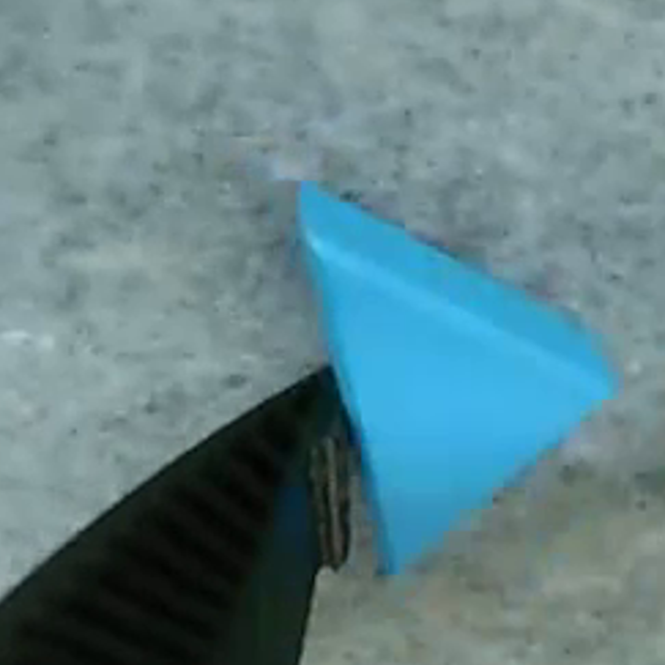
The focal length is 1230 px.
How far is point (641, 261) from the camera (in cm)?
11.3
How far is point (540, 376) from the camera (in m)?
0.111
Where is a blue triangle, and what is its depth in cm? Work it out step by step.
Location: (447, 373)
Edges: (332, 368), (553, 306)
Size in the image = √((553 − 332)² + (368 − 306)²) = 230 px
Actual size ≈ 2.1 cm
Depth = focal length × actual size / size in the image = 1230 × 2.1 / 230 = 11.2 cm
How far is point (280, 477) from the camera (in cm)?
11.1
